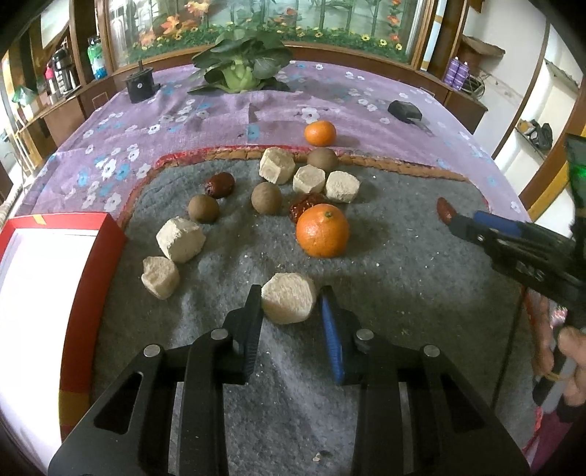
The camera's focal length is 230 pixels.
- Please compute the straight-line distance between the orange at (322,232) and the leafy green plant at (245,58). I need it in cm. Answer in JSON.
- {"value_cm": 30.5}
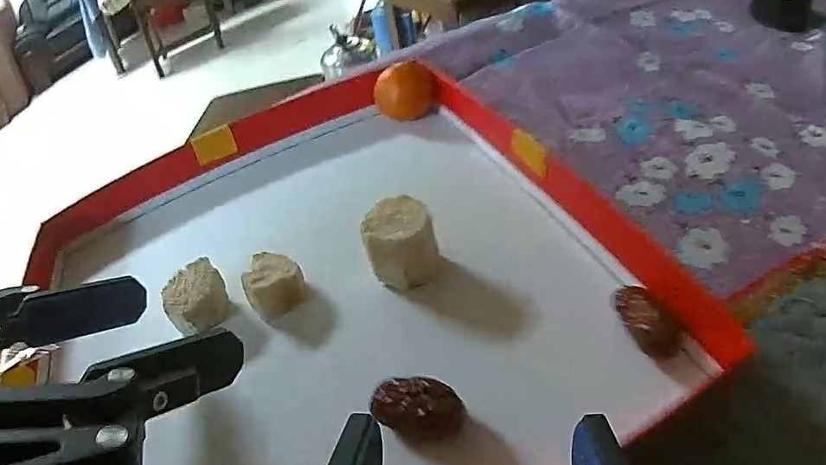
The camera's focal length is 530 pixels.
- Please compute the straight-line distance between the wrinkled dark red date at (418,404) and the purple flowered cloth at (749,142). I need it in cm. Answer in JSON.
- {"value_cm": 23.3}
